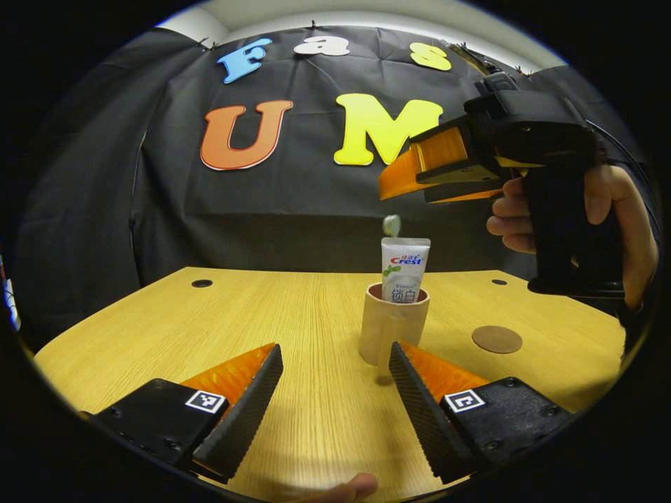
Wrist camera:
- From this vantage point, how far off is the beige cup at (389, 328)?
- 7.5 in.
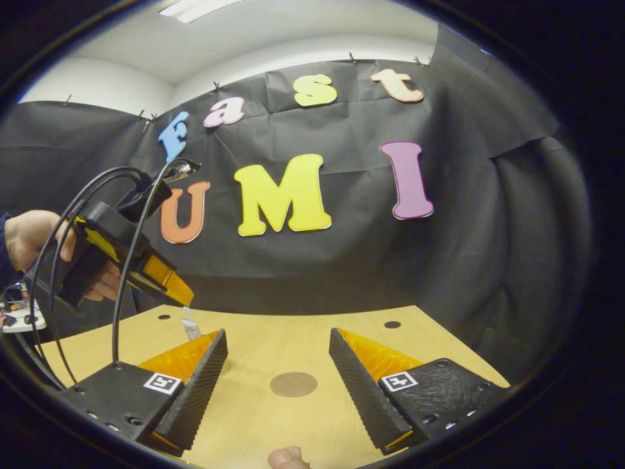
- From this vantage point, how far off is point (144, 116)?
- 37.4 in.
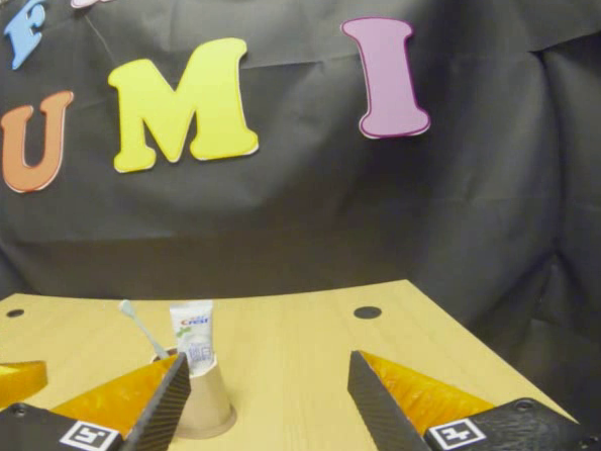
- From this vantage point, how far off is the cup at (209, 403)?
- 11.4 in.
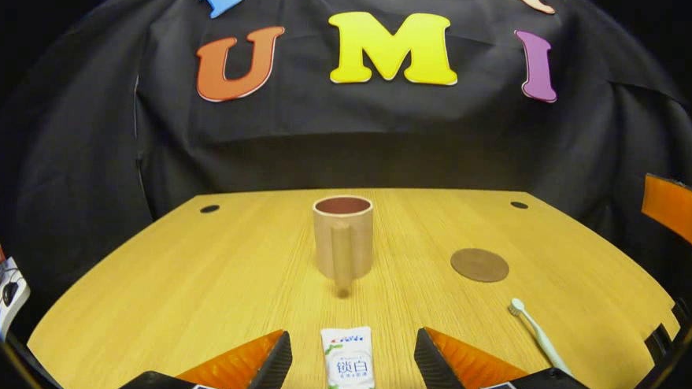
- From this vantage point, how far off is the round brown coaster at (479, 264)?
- 12.4 in.
